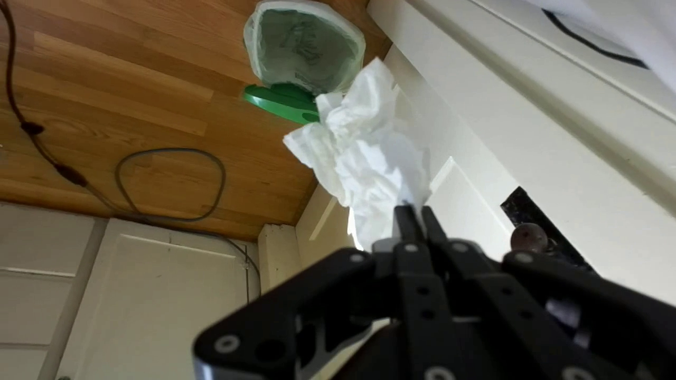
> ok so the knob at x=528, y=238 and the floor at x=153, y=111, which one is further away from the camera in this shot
The floor.
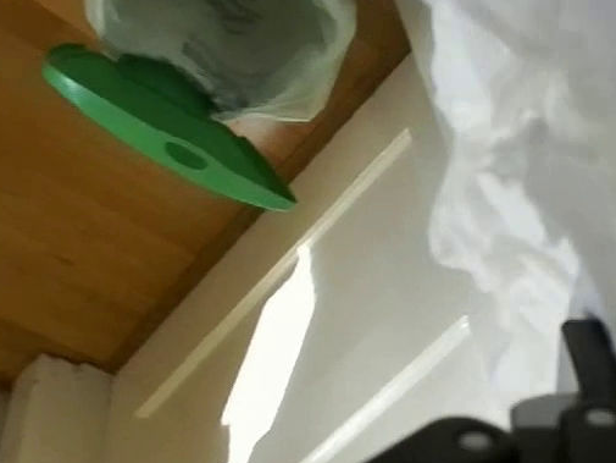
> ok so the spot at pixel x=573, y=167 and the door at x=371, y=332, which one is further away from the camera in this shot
The door at x=371, y=332.
